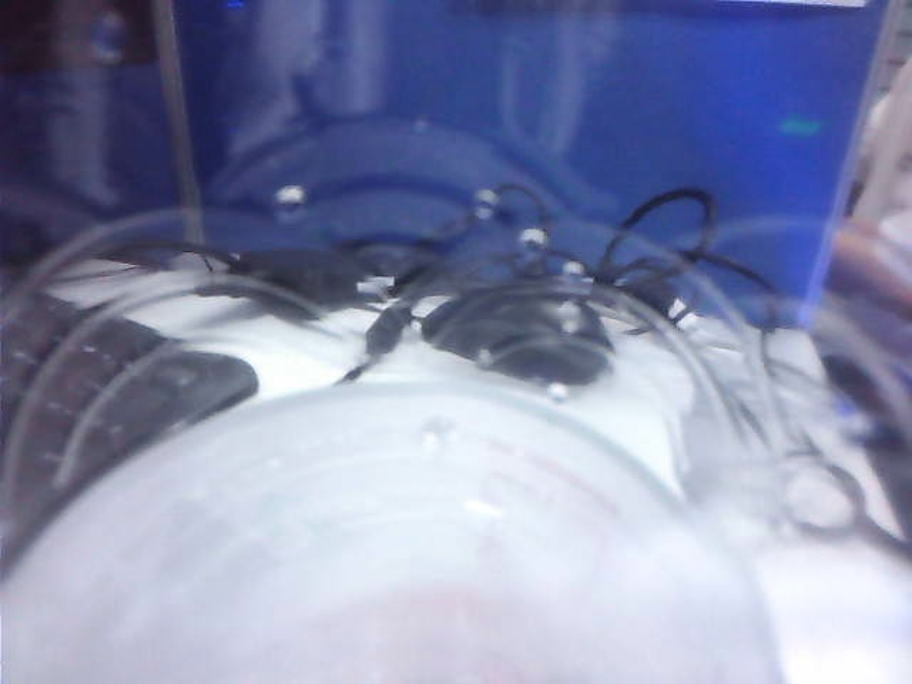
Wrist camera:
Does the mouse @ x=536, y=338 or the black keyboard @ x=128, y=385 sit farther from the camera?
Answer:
the mouse
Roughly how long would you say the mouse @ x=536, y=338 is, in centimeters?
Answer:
10.1 centimeters
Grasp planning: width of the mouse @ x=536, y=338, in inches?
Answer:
1.7 inches
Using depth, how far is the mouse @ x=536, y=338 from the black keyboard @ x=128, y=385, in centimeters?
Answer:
18.8 centimeters
